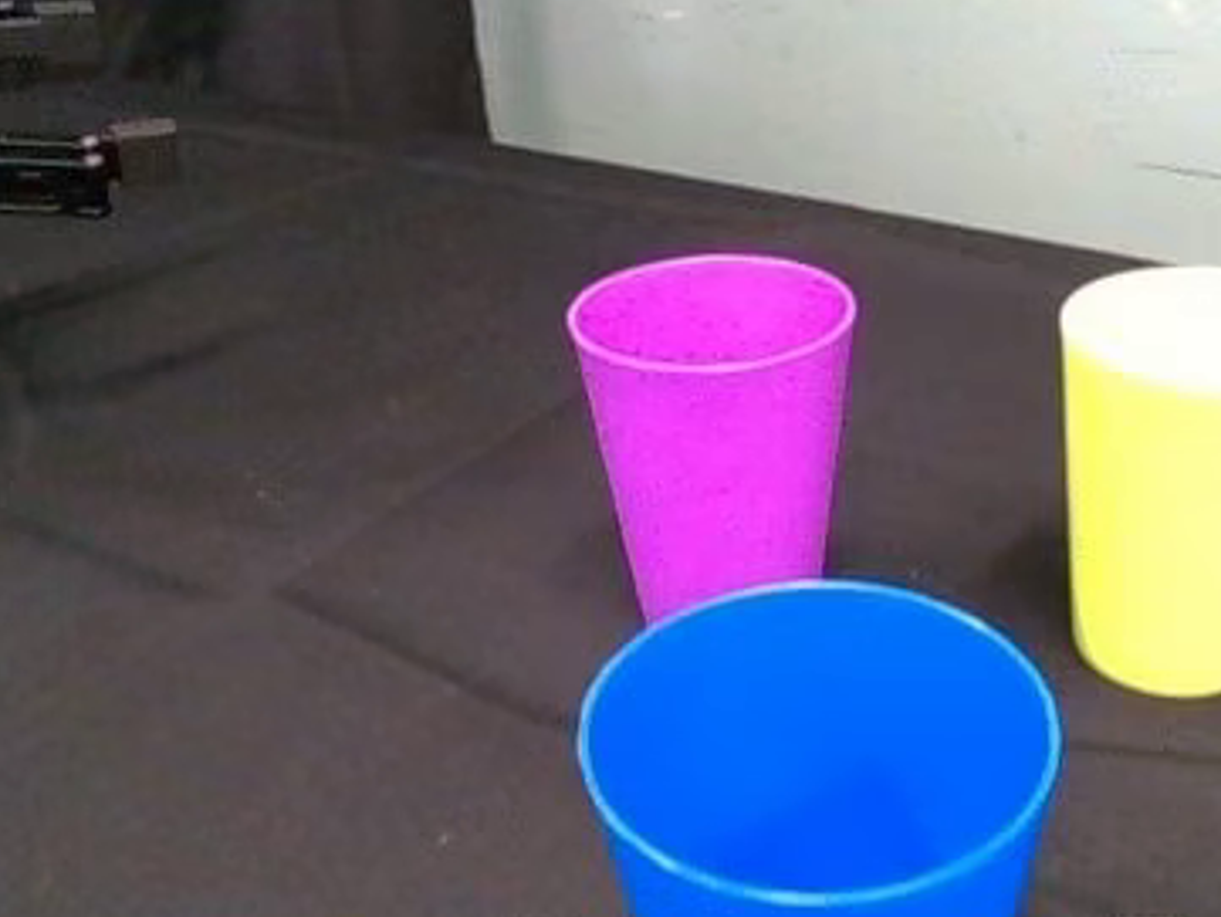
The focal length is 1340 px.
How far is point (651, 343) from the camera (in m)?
0.32
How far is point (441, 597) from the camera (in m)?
0.35
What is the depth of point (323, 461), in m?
0.41
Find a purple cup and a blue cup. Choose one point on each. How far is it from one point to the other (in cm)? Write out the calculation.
Purple cup: at (695, 492), depth ~ 29.0 cm
Blue cup: at (823, 756), depth ~ 21.7 cm
Difference in the image plane ~ 5.2 cm
Depth difference = 29.0 - 21.7 = 7.3 cm
Total distance = sqrt(difference in the image plane**2 + depth difference**2) = sqrt(5.2**2 + 7.3**2) = 9.0 cm
